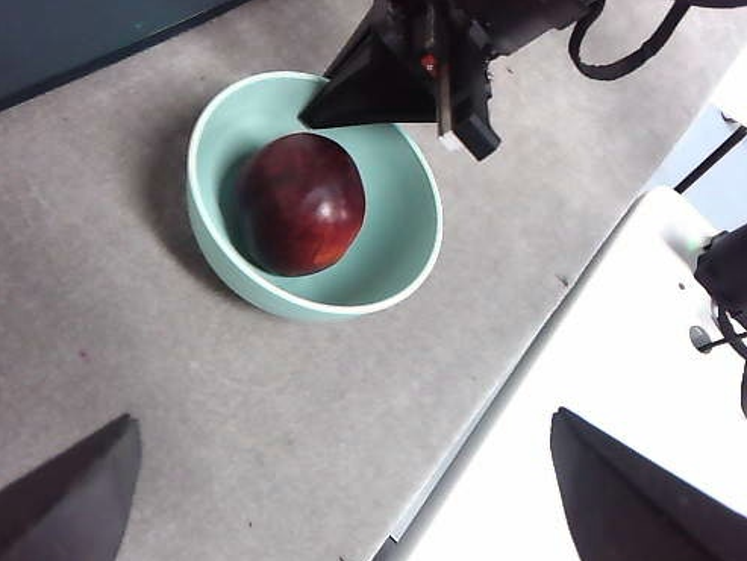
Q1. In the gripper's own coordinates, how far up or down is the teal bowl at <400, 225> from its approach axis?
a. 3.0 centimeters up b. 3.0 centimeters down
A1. b

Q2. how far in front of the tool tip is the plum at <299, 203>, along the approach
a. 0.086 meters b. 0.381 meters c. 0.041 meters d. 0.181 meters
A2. d

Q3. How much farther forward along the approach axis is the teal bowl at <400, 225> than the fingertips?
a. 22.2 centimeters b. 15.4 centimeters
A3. a

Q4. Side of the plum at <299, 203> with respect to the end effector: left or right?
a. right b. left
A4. b

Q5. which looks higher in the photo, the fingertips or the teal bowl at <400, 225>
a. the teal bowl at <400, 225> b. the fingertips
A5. a

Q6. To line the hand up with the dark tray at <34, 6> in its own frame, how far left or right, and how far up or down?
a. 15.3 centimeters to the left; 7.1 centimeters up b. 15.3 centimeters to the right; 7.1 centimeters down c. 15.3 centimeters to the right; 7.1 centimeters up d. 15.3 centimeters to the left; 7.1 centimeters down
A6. a

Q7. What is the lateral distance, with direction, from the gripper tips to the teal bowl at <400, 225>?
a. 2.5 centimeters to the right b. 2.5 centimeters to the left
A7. a

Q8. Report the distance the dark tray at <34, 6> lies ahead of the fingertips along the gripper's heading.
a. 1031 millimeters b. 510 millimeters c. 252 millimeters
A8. c

